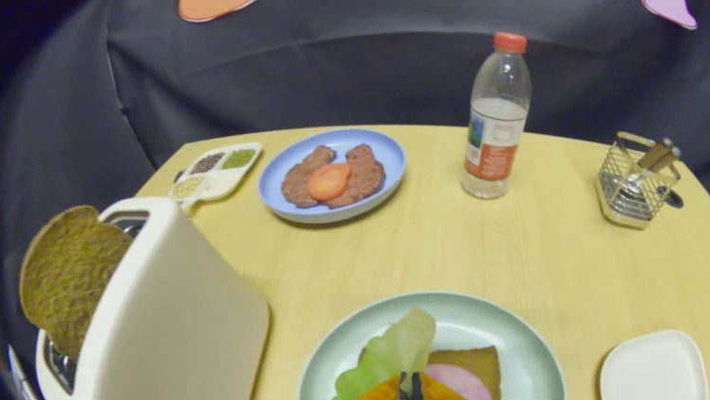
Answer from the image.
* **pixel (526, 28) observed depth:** 436 millimeters
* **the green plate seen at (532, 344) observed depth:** 184 millimeters
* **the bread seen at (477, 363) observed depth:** 179 millimeters
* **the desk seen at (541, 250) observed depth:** 284 millimeters
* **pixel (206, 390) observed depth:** 151 millimeters
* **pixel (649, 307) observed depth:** 185 millimeters
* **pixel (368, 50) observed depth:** 566 millimeters
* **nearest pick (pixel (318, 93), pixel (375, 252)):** pixel (375, 252)
